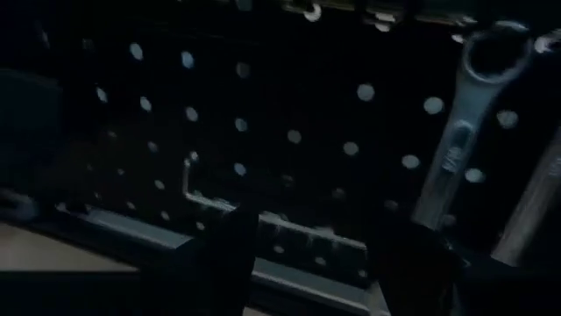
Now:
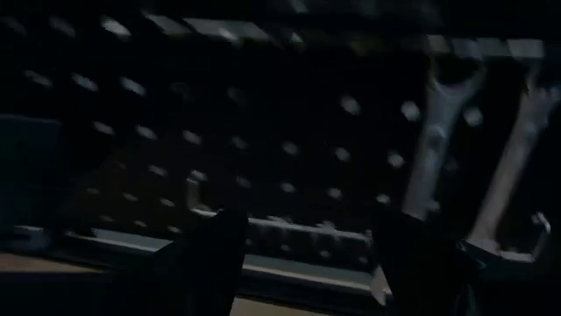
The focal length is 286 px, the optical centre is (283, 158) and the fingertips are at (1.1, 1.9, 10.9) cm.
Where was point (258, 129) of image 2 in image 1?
[262, 112]
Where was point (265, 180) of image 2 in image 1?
[263, 169]
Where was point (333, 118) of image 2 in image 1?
[345, 107]
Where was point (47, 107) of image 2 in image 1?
[46, 65]
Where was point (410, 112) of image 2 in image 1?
[433, 105]
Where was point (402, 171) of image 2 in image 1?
[418, 174]
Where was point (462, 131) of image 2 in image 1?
[491, 131]
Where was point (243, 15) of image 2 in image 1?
out of view
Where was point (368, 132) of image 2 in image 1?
[382, 126]
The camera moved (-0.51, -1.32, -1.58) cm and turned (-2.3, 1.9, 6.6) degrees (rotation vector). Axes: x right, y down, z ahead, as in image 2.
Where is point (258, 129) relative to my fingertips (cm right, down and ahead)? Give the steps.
Same point in image 1: (262, 112)
Lens distortion: small
Without the rotation = (262, 112) rotated by (2.3, -1.9, -6.6) degrees = (246, 103)
Shift in y = 103 - 129 = -26 px
Pixels from centre = 103 - 158 = -55 px
Depth = (focal length · move down - pixels from centre · move ahead) / shift = (286 · (-1.32) - (-55) · (-1.58)) / (-26) = (-377.52 - 86.9) / (-26) = -464.42 / (-26) = 17.9 cm
Right of the camera = (x - centre x) · depth / focal length = (258 - 283) · 17.9 / 286 = -1.6 cm
Down from the camera = (y - centre y) · depth / focal length = (129 - 158) · 17.9 / 286 = -1.8 cm
From the fingertips = (right, down, depth) - fingertips = (-1.6, -1.8, 17.9) - (1.1, 1.9, 10.9) = (-2.7, -3.7, 7.0) cm
Is that point where the fingertips would close? no
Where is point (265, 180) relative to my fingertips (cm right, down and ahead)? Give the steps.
Same point in image 1: (263, 169)
Lens distortion: small
Without the rotation = (263, 169) rotated by (2.3, -1.9, -6.6) degrees = (254, 160)
Shift in y = 160 - 180 = -20 px
Pixels from centre = 160 - 158 = 2 px
Depth = (focal length · move down - pixels from centre · move ahead) / shift = (286 · (-1.32) - 2 · (-1.58)) / (-20) = (-377.52 - (-3.16)) / (-20) = -374.36 / (-20) = 18.7 cm
Right of the camera = (x - centre x) · depth / focal length = (265 - 283) · 18.7 / 286 = -1.2 cm
Down from the camera = (y - centre y) · depth / focal length = (180 - 158) · 18.7 / 286 = 1.4 cm
From the fingertips = (right, down, depth) - fingertips = (-1.2, 1.4, 18.7) - (1.1, 1.9, 10.9) = (-2.3, -0.5, 7.8) cm
Is that point where the fingertips would close? no
